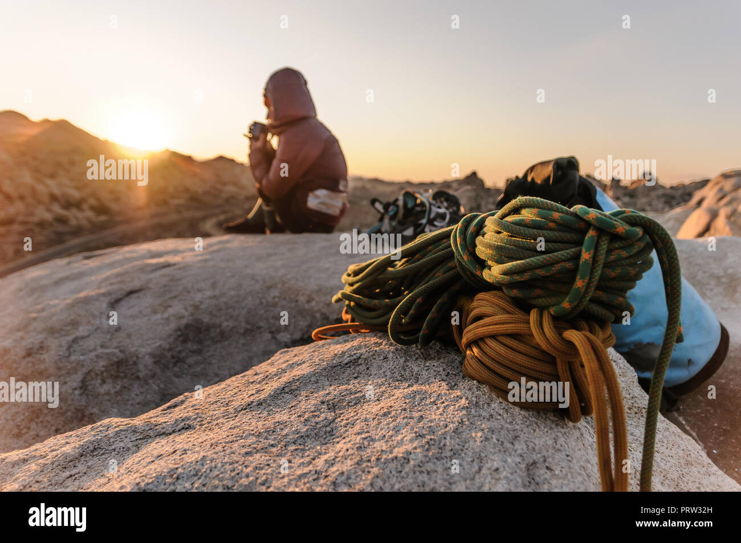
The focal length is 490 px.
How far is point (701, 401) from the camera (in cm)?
128.1
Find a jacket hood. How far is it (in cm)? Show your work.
Position in the image: (288, 98)
Edge pixels: (288, 68), (288, 123)
Apparent size = 123 - 68 = 55 px
Real size ≈ 29.5 cm
Distance = focal length × real size / apparent size = 490 × 29.5 / 55 = 262.8 cm
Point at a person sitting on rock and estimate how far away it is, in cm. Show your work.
Position in the image: (295, 163)
Edge pixels: (289, 69), (298, 232)
Apparent size = √((298 - 289)² + (232 - 69)²) = 163 px
Real size ≈ 89.5 cm
Distance = focal length × real size / apparent size = 490 × 89.5 / 163 = 269.0 cm
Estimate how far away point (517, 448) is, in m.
0.856
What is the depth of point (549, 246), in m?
0.888
